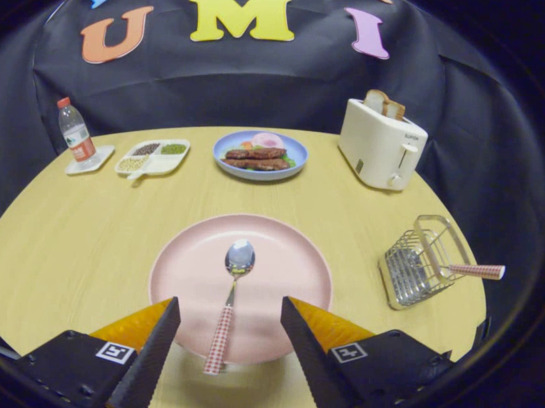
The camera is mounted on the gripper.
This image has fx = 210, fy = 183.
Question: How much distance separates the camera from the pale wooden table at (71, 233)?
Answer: 0.225 metres

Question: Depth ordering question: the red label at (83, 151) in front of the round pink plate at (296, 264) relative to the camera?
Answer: No

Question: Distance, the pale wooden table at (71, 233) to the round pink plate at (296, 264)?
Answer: 0.362 metres

